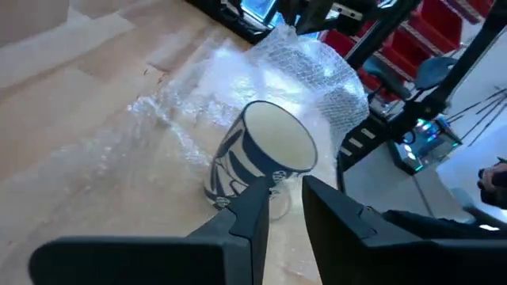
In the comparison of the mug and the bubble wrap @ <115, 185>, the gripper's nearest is the mug.
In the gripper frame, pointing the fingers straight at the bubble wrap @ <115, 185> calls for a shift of 5.4 inches to the left and 2.2 inches down.
